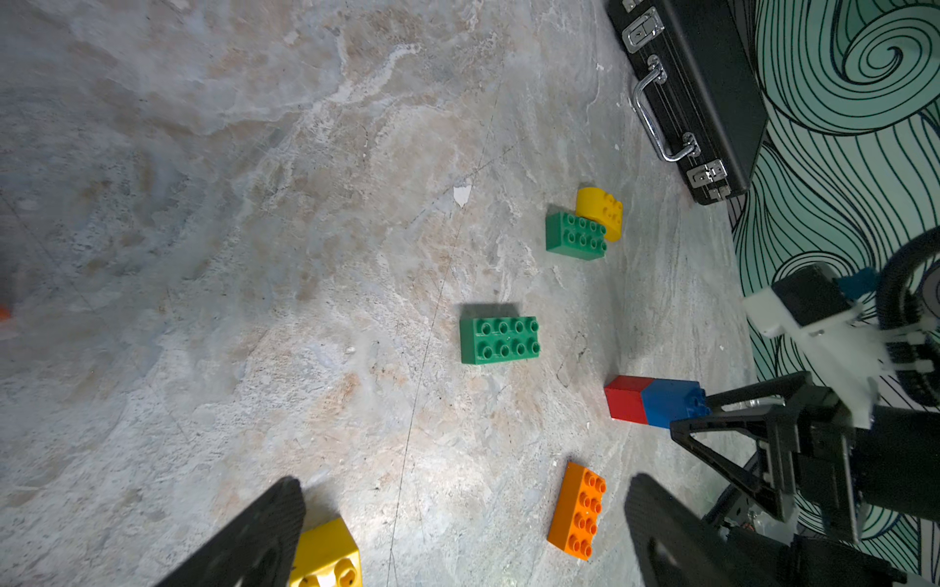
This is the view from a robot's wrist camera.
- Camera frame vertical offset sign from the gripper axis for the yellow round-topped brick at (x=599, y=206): up
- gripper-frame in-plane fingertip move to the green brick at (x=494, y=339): right 2.3 cm / down 5.0 cm
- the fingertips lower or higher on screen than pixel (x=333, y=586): higher
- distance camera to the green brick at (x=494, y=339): 25.0 cm
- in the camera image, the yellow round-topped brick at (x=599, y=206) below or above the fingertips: above
